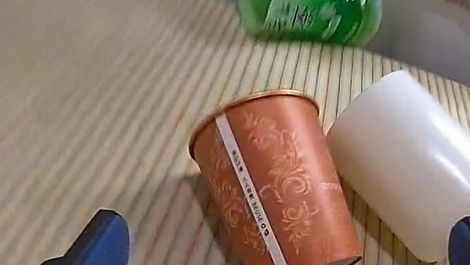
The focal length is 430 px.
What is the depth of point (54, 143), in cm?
22.5
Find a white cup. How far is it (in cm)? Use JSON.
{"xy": [412, 161], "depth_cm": 21.4}
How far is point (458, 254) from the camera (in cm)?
10.3
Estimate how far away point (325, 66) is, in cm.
36.0
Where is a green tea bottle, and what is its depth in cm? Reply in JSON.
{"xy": [287, 0], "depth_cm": 33.4}
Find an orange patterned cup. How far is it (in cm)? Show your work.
Location: (260, 152)
Endpoints: (219, 210), (334, 169)
Apparent size = √((334 - 219)² + (210 - 169)²) = 122 px
Real size ≈ 5.7 cm
Depth = focal length · real size / apparent size = 430 · 5.7 / 122 = 20.1 cm
